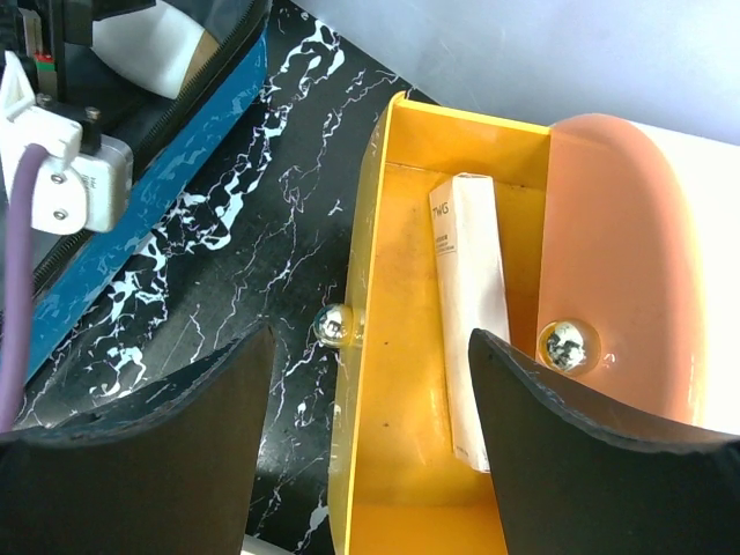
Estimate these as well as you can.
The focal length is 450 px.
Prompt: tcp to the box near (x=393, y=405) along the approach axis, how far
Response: Approximately 3.8 centimetres.

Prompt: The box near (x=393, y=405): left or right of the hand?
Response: Right, as far as I can tell.

